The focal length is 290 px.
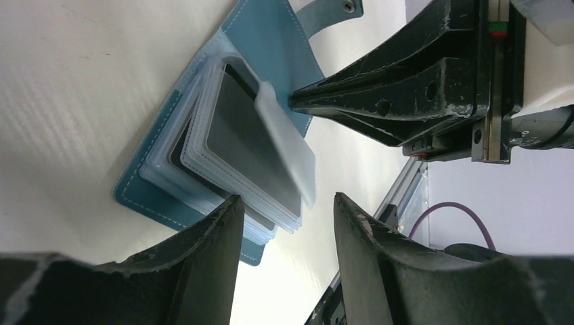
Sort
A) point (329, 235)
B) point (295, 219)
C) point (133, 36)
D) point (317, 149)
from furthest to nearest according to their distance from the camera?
point (329, 235) > point (317, 149) > point (295, 219) > point (133, 36)

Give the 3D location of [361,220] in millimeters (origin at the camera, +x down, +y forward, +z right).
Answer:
(20, 104, 25)

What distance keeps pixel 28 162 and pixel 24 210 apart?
0.056 feet

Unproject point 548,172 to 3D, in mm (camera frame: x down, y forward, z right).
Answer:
(14, 473, 420)

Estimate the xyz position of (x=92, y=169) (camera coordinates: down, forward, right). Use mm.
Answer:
(2, 118, -81)

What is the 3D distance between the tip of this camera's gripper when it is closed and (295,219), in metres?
0.030

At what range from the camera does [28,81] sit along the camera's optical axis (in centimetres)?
10.0

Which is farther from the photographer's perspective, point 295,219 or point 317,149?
point 317,149

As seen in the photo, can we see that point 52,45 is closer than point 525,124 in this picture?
Yes

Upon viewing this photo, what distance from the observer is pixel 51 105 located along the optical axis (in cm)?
10.5

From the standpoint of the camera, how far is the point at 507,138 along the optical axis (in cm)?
11.4

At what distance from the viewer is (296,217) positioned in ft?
0.578

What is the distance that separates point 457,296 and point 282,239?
187 millimetres

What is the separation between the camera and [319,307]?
282 mm

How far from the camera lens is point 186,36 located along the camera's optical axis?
5.72 inches

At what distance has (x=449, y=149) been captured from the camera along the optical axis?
16.1 cm

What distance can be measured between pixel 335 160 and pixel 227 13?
0.162 meters

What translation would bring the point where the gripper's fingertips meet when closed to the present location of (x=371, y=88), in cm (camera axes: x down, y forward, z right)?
(-6.0, 1.0, 4.5)

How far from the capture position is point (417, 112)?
12.9 cm

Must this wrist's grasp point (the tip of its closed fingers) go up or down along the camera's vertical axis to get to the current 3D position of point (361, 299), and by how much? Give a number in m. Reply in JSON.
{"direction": "down", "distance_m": 0.024}

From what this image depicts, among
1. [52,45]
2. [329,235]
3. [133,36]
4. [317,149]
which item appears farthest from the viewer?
[329,235]

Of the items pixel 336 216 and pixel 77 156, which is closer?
pixel 77 156

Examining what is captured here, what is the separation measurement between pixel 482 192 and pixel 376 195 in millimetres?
310

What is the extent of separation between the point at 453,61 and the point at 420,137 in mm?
60

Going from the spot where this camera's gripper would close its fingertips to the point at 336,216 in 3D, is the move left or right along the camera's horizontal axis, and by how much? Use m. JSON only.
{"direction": "right", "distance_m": 0.023}

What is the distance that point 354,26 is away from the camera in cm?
28.5

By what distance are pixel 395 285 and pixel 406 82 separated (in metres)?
0.103
